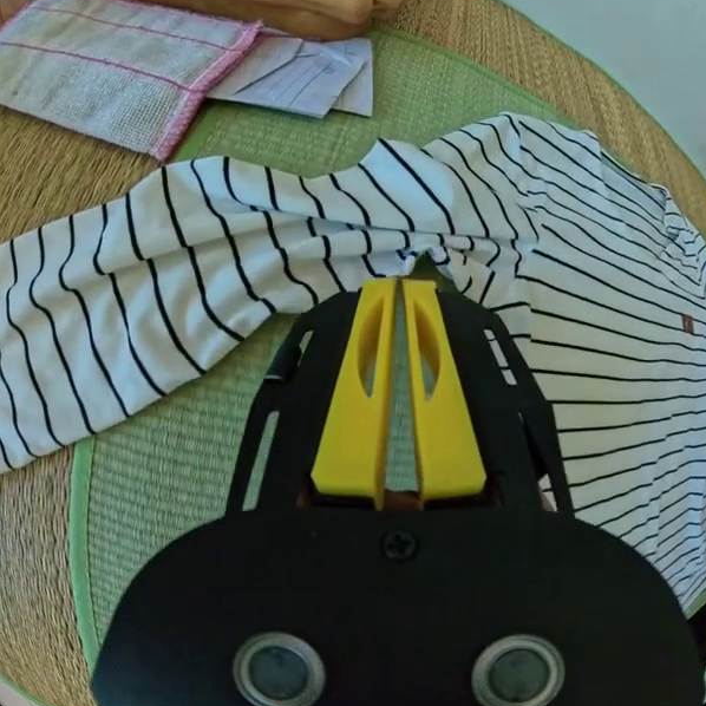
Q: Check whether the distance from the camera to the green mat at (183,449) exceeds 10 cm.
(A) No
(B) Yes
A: B
